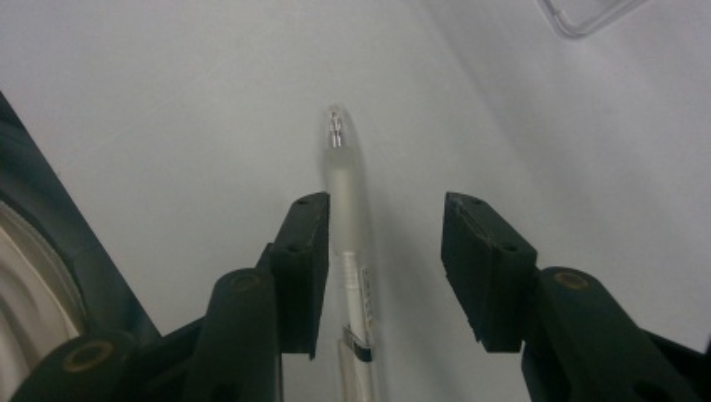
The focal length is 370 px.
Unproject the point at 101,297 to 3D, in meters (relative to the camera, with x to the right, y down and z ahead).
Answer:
(-0.141, 0.054, 0.201)

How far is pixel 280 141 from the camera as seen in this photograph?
14.3cm

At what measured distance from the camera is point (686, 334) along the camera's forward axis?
5.40 inches

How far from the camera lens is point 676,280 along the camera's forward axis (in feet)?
0.447

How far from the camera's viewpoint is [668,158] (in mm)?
134

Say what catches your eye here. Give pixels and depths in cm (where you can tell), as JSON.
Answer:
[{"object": "clear box", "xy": [587, 14]}, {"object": "pen", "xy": [341, 168], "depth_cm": 14.2}]

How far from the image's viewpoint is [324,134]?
0.142m

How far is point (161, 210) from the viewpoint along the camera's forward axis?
0.486 feet

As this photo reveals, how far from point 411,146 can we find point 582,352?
0.321 feet

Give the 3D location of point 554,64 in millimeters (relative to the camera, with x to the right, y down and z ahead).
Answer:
(74, -51, 134)

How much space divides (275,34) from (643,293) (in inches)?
6.78

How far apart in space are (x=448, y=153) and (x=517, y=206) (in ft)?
0.109

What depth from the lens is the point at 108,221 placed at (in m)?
0.150

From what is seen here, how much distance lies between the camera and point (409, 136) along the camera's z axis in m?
0.140

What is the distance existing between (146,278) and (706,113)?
0.736 feet
